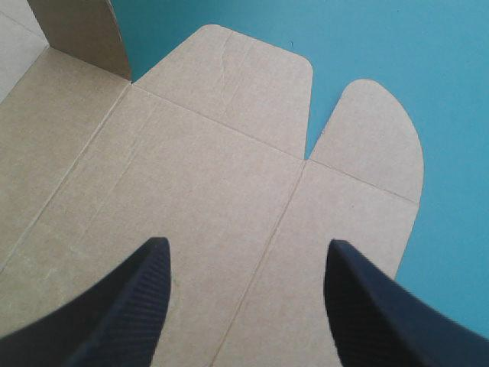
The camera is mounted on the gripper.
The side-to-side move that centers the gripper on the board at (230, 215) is 1.3 cm left.
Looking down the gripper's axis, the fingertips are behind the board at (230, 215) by 17.7 cm.
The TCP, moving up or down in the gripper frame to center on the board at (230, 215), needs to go 7.7 cm down.
